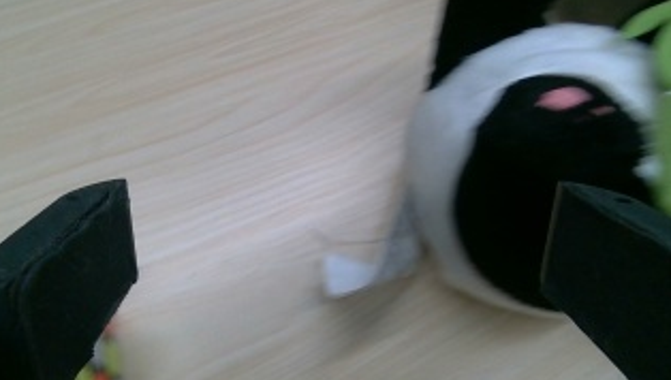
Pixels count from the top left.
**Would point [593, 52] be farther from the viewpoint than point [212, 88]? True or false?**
false

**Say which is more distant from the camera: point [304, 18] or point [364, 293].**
point [304, 18]

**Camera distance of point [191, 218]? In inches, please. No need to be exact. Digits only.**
10

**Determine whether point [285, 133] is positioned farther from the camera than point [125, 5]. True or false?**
false

